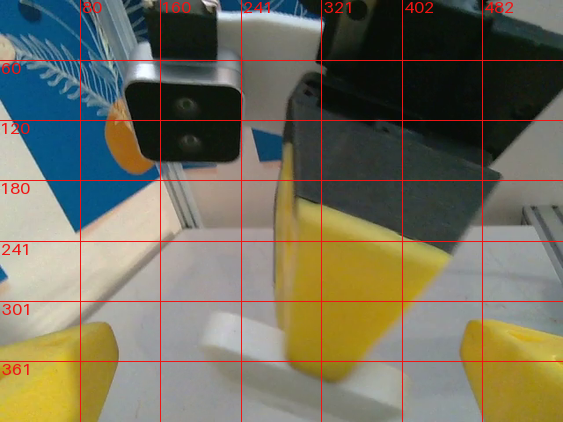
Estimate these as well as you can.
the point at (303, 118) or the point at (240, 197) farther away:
the point at (240, 197)
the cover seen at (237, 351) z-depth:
83 mm
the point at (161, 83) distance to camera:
117 mm
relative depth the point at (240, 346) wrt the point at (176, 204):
-781 mm
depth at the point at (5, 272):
516 mm
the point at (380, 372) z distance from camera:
84 mm
